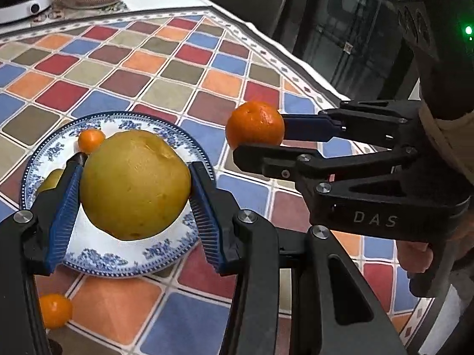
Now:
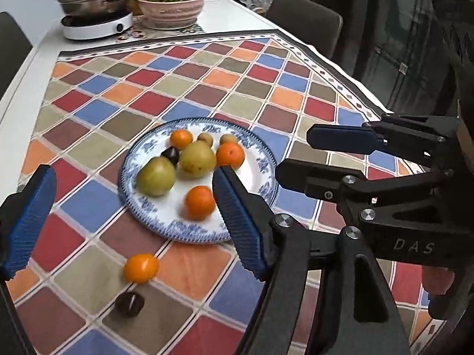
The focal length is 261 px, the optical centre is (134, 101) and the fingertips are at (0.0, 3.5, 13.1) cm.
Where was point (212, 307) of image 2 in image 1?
[144, 351]
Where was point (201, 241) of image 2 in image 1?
[121, 274]
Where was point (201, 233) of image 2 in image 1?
[119, 265]
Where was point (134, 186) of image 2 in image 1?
[36, 205]
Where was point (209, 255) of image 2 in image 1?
[132, 291]
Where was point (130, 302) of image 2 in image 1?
[48, 349]
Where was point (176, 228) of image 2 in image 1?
[88, 259]
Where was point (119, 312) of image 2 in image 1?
out of view
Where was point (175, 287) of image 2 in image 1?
[96, 330]
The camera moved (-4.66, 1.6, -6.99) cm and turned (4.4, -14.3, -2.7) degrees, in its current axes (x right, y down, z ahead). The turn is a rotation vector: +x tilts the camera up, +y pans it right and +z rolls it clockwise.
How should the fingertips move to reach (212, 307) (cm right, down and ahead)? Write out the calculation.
Same point in image 1: (144, 351)
Lens distortion: too large to triangulate
Depth ≈ 19.1 cm
Right of the camera ≈ 7.8 cm
Down from the camera ≈ 20.7 cm
From the fingertips = (right, down, depth) − fingertips = (7.8, 20.7, 19.1) − (0.0, 3.5, 13.1) = (7.8, 17.2, 6.0) cm
If I closed now, would that point be between the fingertips? no
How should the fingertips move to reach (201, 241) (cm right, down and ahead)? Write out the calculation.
Same point in image 1: (121, 274)
Lens distortion: too large to triangulate
Depth ≈ 24.8 cm
Right of the camera ≈ 7.3 cm
Down from the camera ≈ 15.2 cm
From the fingertips = (right, down, depth) − fingertips = (7.3, 15.2, 24.8) − (0.0, 3.5, 13.1) = (7.3, 11.7, 11.7) cm
If I closed now, would that point be between the fingertips? no
